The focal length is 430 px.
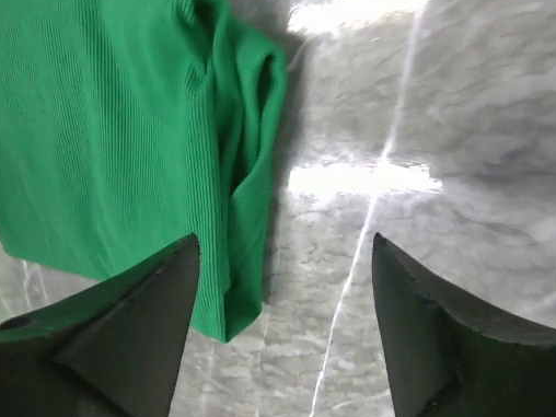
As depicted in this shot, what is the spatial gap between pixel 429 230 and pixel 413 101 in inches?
2.22

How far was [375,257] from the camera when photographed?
138 millimetres

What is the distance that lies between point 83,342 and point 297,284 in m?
0.168

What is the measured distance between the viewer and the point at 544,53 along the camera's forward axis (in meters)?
0.138

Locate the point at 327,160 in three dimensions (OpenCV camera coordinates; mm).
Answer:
(23, -22, 196)

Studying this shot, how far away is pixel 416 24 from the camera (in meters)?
0.154

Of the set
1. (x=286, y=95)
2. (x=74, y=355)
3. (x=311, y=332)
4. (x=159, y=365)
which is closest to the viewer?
(x=74, y=355)

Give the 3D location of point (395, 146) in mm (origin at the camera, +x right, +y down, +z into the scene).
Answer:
(49, -26, 177)

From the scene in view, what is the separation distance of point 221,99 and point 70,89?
8.5cm

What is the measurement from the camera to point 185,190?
0.196 metres

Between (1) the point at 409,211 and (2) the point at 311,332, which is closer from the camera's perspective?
(1) the point at 409,211

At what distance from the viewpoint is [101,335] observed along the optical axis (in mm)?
80

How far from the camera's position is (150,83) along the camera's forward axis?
19.3cm

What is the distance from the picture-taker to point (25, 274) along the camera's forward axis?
1.291 ft

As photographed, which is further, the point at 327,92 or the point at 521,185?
the point at 327,92

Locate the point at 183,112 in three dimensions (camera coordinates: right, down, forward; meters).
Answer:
(-0.040, -0.041, 0.185)

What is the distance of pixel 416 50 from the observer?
0.158 meters

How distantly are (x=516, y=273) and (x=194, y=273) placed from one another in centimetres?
12.9

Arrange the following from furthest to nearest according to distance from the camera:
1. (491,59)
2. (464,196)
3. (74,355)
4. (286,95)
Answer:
1. (286,95)
2. (464,196)
3. (491,59)
4. (74,355)

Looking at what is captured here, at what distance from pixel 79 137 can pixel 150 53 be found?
0.071 metres

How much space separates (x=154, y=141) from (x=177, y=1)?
0.236 feet

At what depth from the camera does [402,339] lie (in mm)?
103
